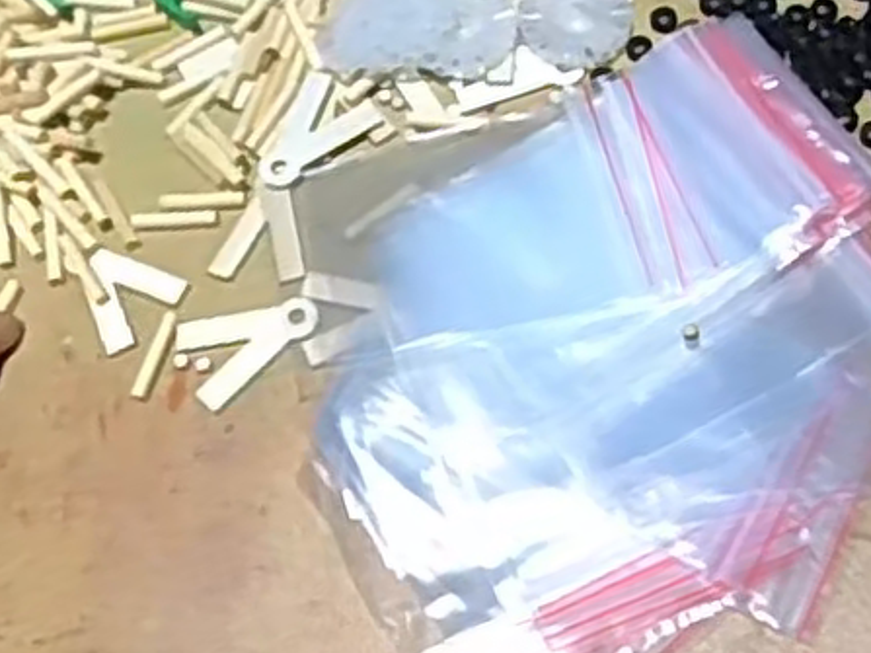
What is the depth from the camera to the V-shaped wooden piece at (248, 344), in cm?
38.1
